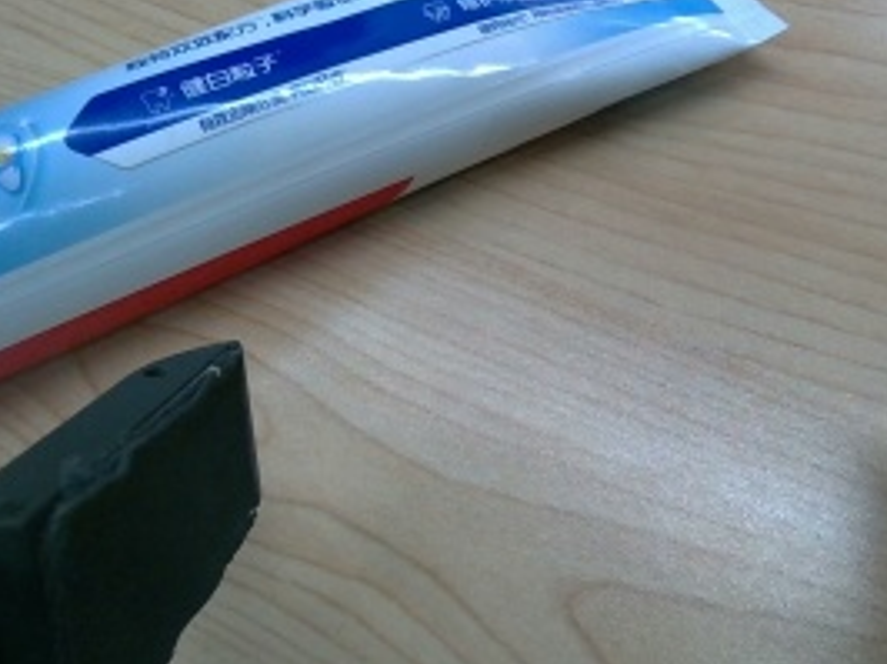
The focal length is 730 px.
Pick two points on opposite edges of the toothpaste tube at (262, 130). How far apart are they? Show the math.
True size ≈ 3.8 cm
Edge pixels: (217, 26), (309, 237)
Size in the image = √((309 − 217)² + (237 − 26)²) = 230 px
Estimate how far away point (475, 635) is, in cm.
10.3
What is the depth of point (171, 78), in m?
0.114
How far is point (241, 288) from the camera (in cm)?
13.3
